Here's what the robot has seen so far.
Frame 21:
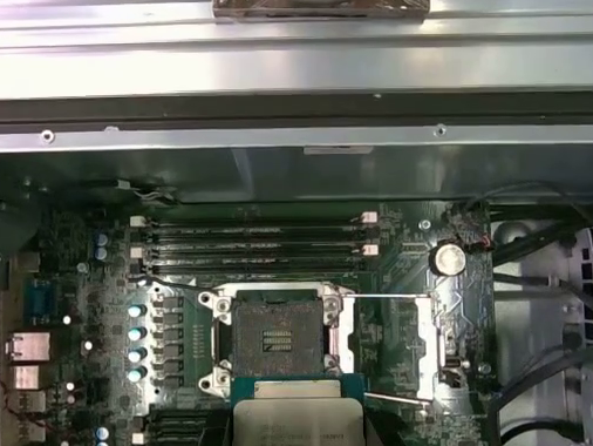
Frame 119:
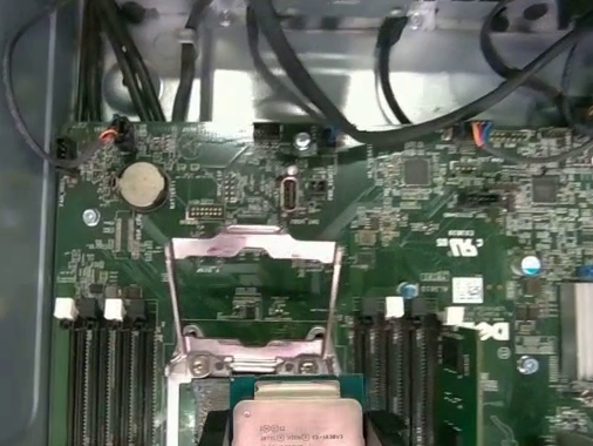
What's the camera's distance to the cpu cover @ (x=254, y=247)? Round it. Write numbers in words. Twenty centimetres
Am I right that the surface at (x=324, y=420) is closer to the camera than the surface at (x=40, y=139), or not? Yes
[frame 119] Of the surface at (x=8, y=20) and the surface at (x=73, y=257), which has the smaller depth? The surface at (x=8, y=20)
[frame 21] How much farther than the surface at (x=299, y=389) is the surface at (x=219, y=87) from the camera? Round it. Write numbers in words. Nineteen centimetres
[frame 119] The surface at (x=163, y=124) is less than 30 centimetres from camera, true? Yes
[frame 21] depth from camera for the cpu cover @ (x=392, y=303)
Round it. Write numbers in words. Thirty-one centimetres
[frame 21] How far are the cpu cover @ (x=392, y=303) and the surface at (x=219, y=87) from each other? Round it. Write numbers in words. Nineteen centimetres
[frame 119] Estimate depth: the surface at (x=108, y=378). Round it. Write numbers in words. Nineteen centimetres
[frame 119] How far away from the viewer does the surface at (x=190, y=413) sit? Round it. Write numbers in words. Nineteen centimetres
